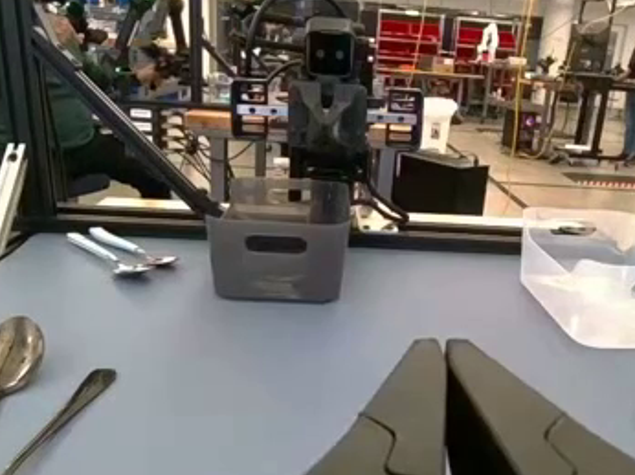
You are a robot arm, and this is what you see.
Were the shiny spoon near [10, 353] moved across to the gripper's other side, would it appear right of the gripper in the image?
yes
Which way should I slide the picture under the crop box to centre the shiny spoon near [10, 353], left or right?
right
